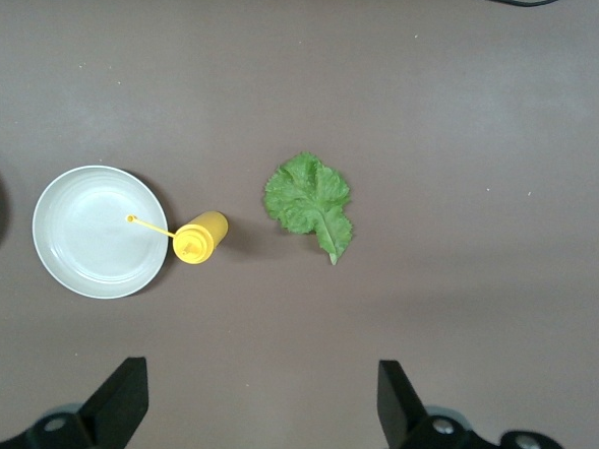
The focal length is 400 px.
In this photo, of point 579,280 and point 397,376, the one closer to the camera is point 397,376.
Looking through the camera, the lettuce leaf at 310,202 is about 57.5 cm away.
The z-distance from the camera to point 378,20 is 55.7 cm.
The distance between the lens and point 160,443 is 64.1 cm.
The distance between the lens and point 242,138 is 57.6 cm.
A straight line from point 579,280 to the lettuce leaf at 310,202 would be 44.2 cm long.
